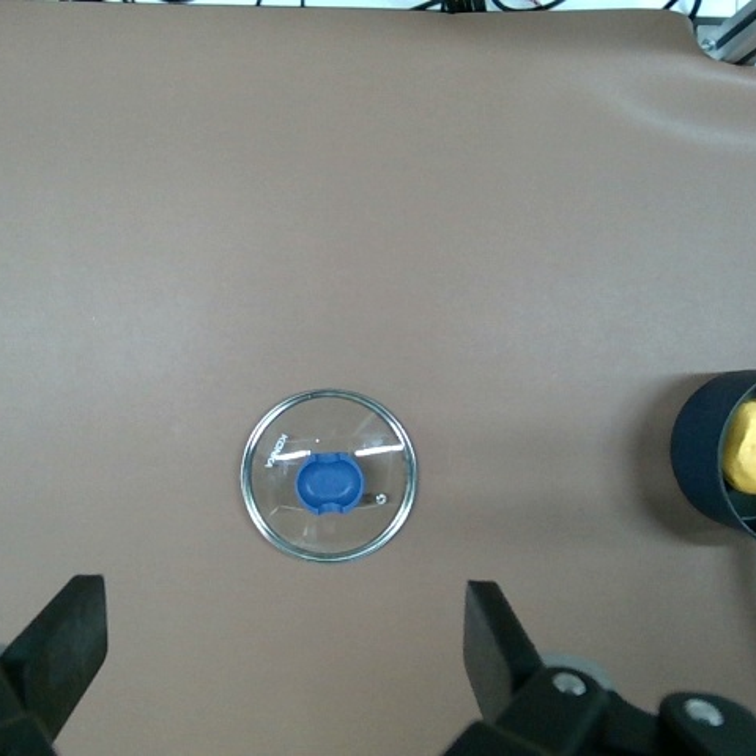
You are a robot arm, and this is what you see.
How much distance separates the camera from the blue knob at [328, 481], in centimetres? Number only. 55.2
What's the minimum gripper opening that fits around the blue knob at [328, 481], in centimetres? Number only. 6.1
